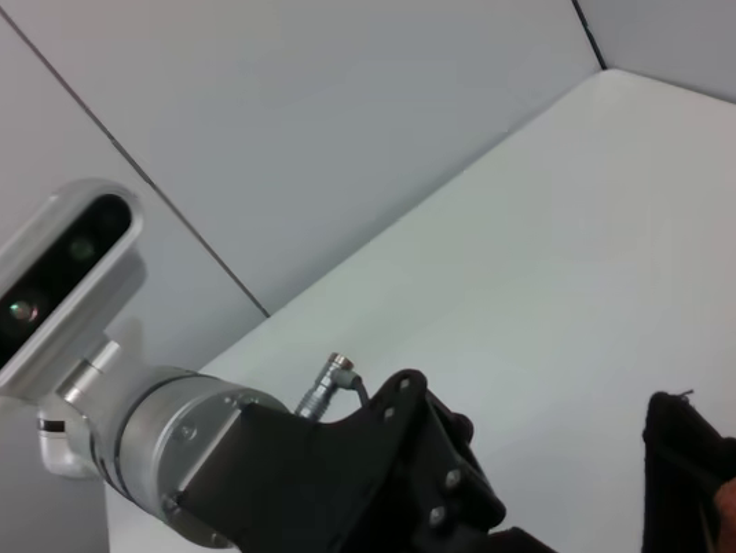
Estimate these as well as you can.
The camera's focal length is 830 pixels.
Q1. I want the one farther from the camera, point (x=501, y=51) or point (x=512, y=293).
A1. point (x=501, y=51)

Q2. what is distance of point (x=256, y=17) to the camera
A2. 70.4 cm

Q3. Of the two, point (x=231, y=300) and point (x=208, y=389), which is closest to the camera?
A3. point (x=208, y=389)

